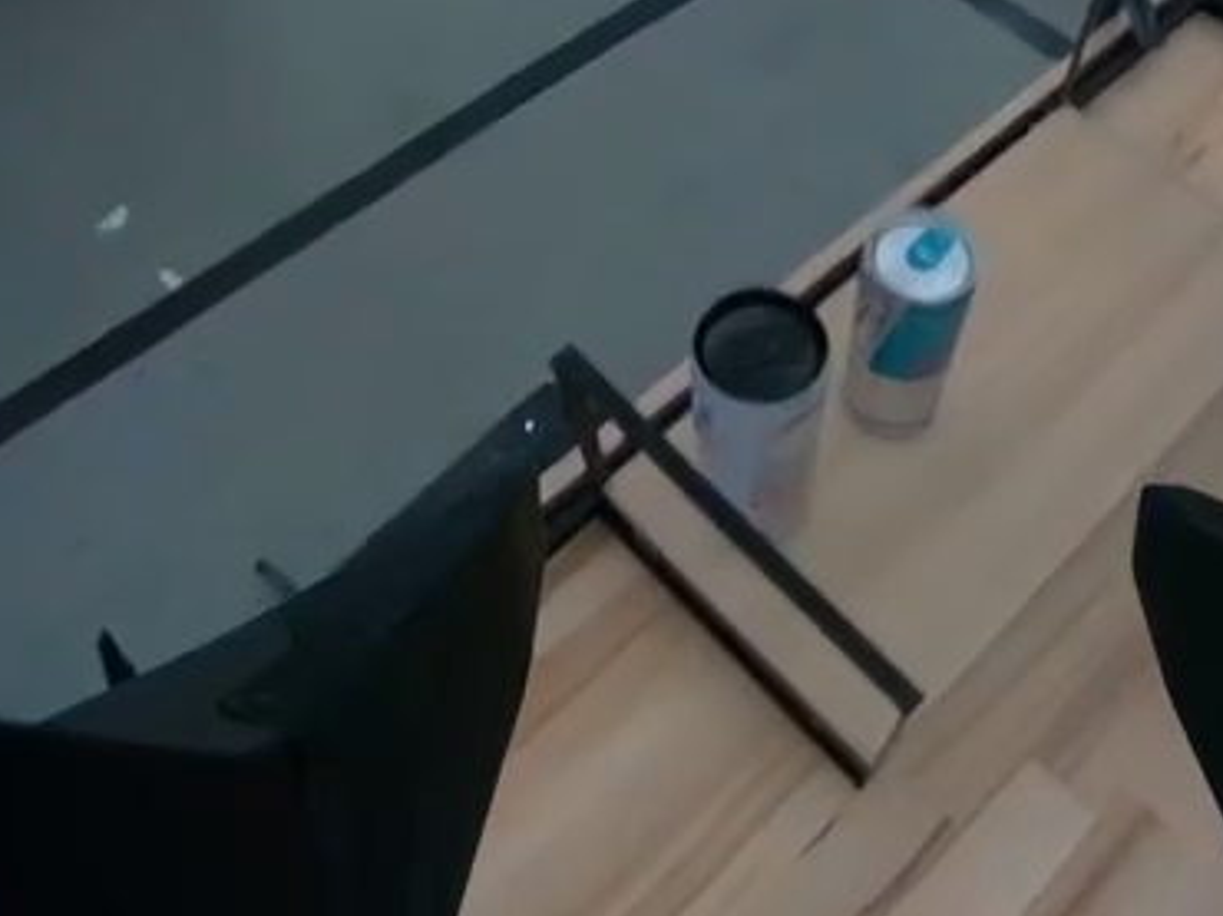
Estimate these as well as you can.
Tell me if the canned beverage located at (920, 252) would slide into a 9.8 centimetres opening without touching the sides. Yes or no? Yes.
